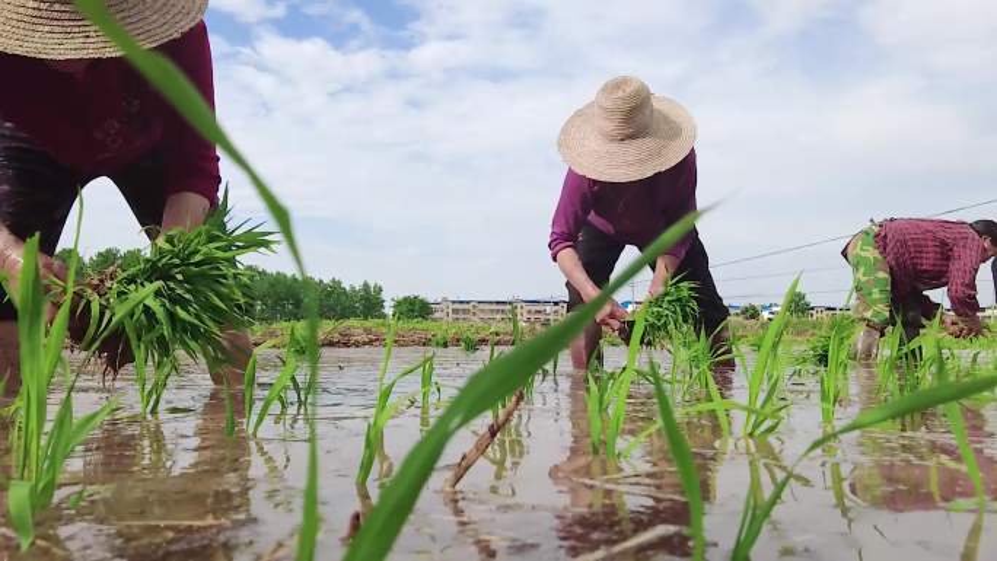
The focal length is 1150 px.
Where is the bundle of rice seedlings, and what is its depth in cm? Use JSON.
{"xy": [172, 296], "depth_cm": 232.0}
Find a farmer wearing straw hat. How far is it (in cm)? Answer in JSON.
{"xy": [630, 203], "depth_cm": 388.1}
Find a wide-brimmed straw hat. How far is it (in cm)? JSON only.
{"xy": [627, 133], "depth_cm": 361.7}
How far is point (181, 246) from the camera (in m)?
2.348
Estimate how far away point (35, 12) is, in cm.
243.3
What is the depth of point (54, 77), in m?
2.721
